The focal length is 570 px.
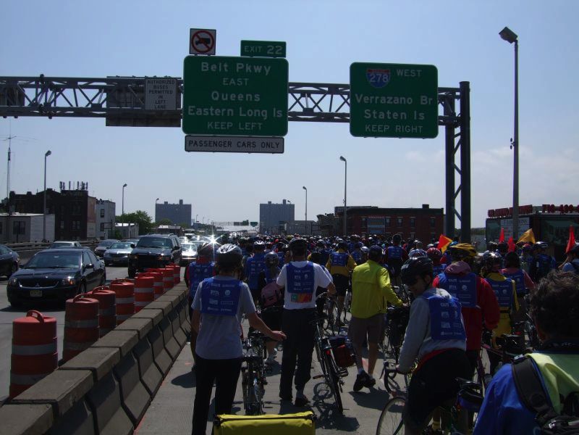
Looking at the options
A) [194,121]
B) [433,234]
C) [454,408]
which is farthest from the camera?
[433,234]

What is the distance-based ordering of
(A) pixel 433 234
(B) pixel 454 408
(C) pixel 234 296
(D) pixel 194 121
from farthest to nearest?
(A) pixel 433 234
(D) pixel 194 121
(C) pixel 234 296
(B) pixel 454 408

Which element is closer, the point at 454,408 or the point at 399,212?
the point at 454,408

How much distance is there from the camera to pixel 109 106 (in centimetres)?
1764

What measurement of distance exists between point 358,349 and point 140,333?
2.93 meters

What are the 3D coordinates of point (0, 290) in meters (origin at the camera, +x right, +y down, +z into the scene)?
(-10.48, 2.64, 20.59)

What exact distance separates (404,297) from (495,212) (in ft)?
133

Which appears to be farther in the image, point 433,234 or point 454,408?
point 433,234

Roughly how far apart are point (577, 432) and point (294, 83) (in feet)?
52.9

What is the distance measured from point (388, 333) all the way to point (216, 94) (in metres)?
10.4

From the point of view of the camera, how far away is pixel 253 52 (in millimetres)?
16672

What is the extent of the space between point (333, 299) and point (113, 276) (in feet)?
60.2

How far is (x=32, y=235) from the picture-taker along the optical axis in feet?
241

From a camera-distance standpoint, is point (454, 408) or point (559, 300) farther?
point (454, 408)

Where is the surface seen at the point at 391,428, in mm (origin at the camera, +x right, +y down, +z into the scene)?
(871, 1800, 4867)

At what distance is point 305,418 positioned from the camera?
3.31 meters

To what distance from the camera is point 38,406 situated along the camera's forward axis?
3.76m

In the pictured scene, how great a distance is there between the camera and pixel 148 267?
27062mm

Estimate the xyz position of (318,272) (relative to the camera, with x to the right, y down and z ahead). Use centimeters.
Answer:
(37, 71, 729)

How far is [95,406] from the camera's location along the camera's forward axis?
4.79 metres

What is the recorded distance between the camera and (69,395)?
162 inches

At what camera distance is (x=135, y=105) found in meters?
18.0

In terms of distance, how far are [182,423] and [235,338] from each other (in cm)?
195
